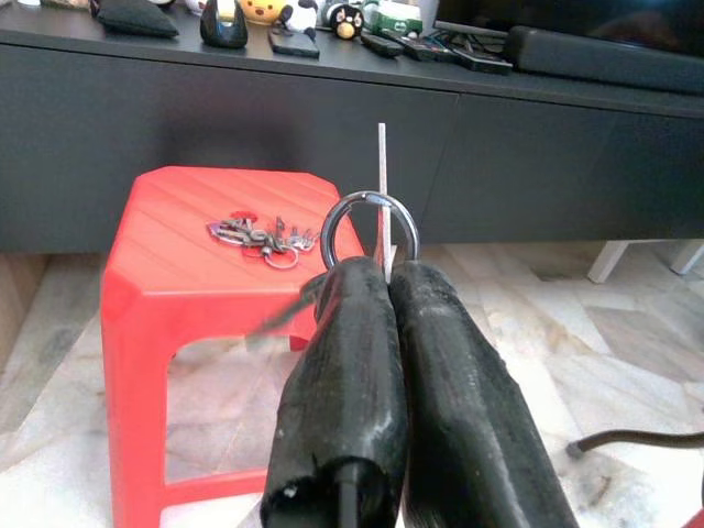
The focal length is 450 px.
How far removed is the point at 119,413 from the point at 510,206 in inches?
32.12

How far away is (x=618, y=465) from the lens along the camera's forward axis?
2.758ft

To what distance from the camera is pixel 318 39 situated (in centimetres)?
85.8

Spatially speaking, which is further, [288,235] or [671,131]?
[671,131]

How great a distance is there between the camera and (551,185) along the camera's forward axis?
0.958 m

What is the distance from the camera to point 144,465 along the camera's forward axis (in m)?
0.504

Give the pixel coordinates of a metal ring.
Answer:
(369, 226)

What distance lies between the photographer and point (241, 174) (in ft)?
1.978

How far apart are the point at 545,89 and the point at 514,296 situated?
1.929 feet

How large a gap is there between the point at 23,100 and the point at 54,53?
0.079 meters

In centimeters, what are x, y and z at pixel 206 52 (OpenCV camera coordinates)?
(-20.5, -28.6, 62.5)

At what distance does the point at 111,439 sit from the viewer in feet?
1.607

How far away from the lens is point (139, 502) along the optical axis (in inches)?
21.17

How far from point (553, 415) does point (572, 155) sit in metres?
0.541

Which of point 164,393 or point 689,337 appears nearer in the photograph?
point 164,393

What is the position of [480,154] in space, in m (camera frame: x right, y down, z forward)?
(0.248, -0.195, 0.860)

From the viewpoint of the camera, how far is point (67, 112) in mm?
613

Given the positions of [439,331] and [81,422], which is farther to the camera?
[81,422]
